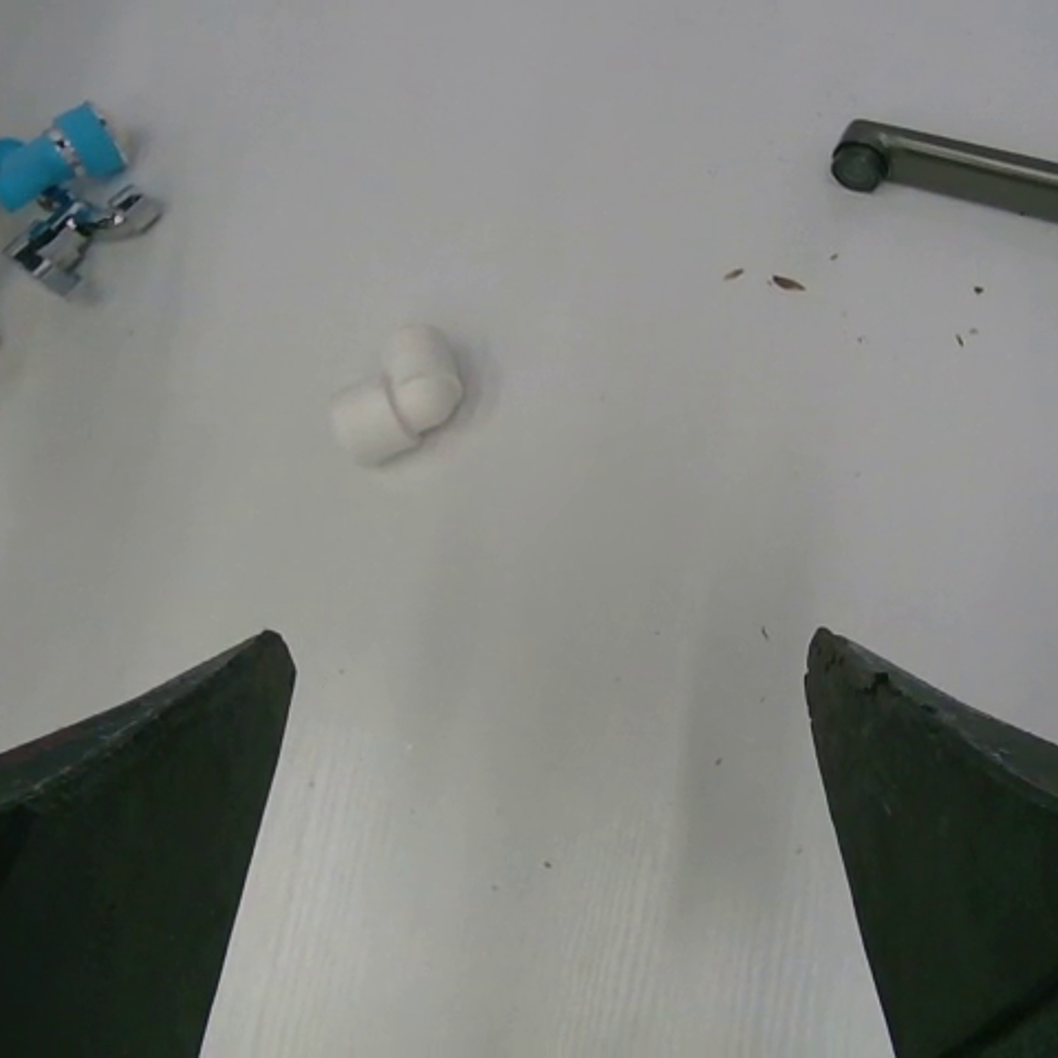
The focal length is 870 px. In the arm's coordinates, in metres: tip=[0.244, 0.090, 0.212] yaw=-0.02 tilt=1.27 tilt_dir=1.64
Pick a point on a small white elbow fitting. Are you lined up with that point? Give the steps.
Small white elbow fitting: at (382, 417)
Spot straight below the gripper: (691, 781)
Gap right in the picture ≈ -0.125 m
Gap up in the picture ≈ 0.156 m
Picture right, in the arm's axes = (cos(yaw), sin(yaw)) = (cos(-0.02), sin(-0.02)) = (1.000, -0.020)
Picture up, in the arm's axes = (-sin(yaw), cos(yaw)) = (0.020, 1.000)
Move = gap right * picture right + gap up * picture up = -0.125 * (1.000, -0.020) + 0.156 * (0.020, 1.000) = (-0.122, 0.159) m
New position = tip + move = (0.244, 0.090) + (-0.122, 0.159) = (0.122, 0.249) m
Length of the move = sqrt((-0.122)^2 + 0.159^2) = 0.200 m
Lined up (within 0.02 m)? 0.200 >= 0.02, so no
